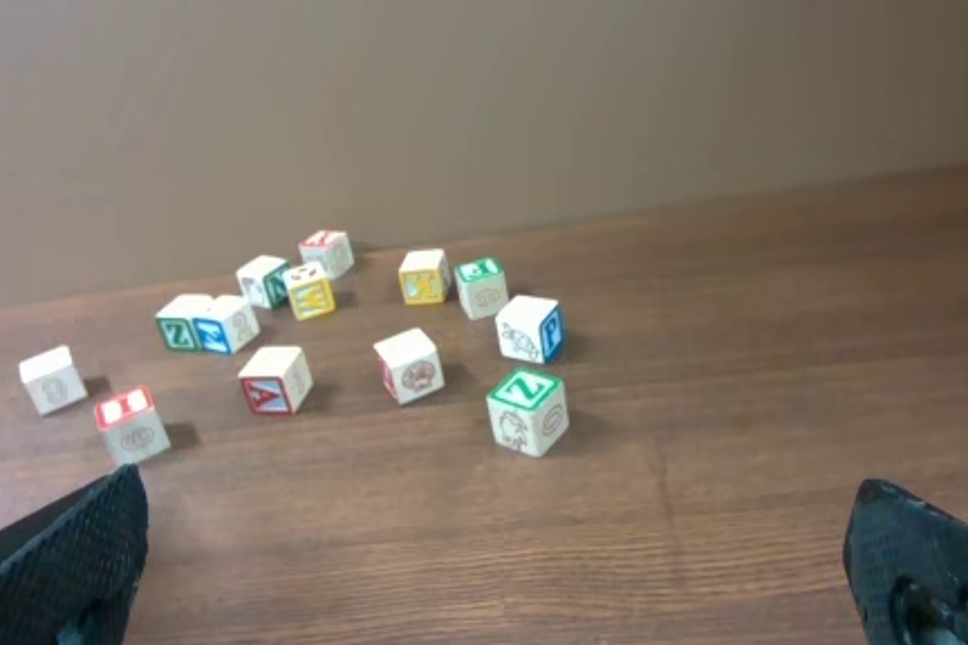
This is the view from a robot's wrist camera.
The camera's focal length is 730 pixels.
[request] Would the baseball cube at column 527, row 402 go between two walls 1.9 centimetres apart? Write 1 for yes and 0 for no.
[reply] 0
